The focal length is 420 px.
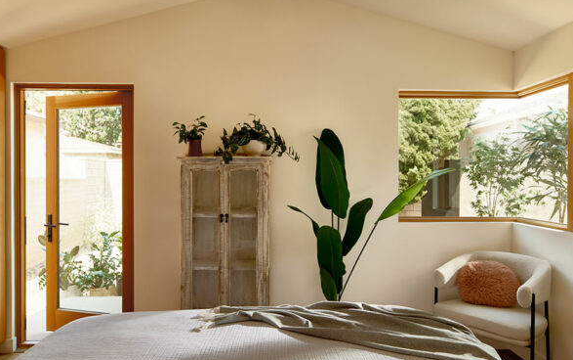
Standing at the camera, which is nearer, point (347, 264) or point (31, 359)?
point (31, 359)

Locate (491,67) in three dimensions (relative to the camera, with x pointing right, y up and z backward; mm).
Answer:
(1646, 901, -3443)

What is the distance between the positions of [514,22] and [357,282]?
7.26 feet

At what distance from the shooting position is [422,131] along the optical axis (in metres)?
3.58

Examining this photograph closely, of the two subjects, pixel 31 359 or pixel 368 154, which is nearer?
pixel 31 359

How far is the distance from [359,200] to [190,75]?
5.50 feet

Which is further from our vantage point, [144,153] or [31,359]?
[144,153]

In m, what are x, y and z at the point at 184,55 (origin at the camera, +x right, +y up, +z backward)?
(-0.81, 0.99, -3.32)

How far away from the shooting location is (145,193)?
3310mm

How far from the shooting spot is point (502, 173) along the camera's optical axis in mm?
3501

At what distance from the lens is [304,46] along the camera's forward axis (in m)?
3.37

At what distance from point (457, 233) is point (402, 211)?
46cm

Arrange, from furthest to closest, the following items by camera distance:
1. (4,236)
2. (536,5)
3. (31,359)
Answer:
(4,236) > (536,5) > (31,359)

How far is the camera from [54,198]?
11.2ft

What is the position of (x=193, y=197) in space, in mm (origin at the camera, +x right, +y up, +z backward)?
(-685, -125, -3092)

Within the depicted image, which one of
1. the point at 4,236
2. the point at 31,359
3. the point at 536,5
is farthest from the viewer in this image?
the point at 4,236

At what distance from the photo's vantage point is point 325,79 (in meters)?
3.38

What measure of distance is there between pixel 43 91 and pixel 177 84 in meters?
1.15

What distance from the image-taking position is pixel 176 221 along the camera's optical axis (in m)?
3.32

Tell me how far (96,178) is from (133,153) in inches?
15.9

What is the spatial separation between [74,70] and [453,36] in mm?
3027

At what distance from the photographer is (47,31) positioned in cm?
312

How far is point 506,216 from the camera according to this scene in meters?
3.53
